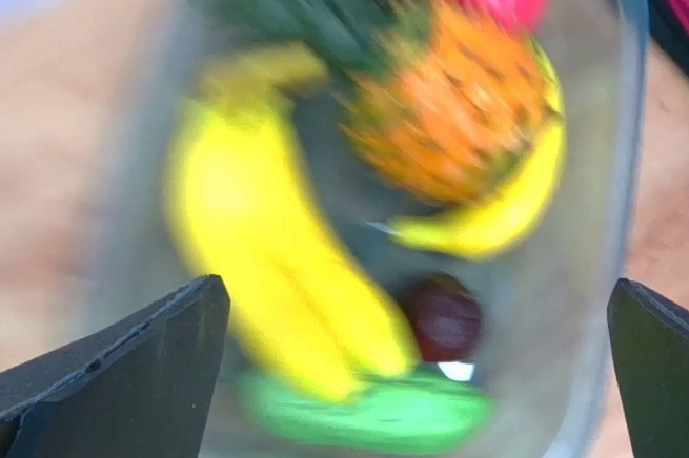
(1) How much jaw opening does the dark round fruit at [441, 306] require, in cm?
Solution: 3.9
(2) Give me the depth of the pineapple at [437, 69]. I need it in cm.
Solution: 33.4
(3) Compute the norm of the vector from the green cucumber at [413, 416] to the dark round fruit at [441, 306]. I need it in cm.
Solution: 6.2
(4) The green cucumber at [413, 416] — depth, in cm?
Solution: 33.0
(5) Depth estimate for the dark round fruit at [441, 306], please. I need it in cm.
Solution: 36.6
